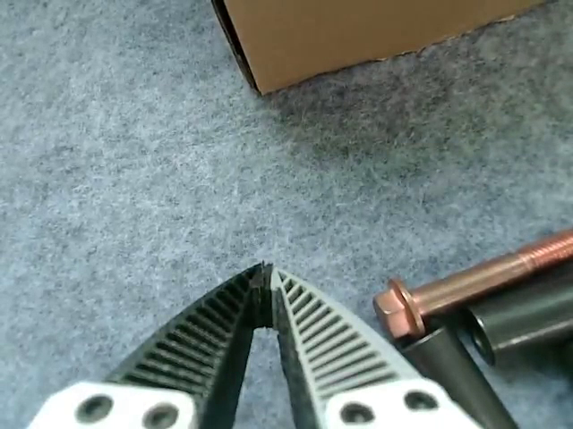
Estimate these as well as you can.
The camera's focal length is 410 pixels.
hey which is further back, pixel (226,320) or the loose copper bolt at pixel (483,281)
The loose copper bolt at pixel (483,281)
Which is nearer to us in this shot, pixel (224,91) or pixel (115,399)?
Pixel (115,399)
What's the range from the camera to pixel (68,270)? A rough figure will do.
6 in
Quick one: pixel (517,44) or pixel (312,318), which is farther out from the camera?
Pixel (517,44)
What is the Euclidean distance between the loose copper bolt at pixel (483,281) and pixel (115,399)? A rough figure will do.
4 in
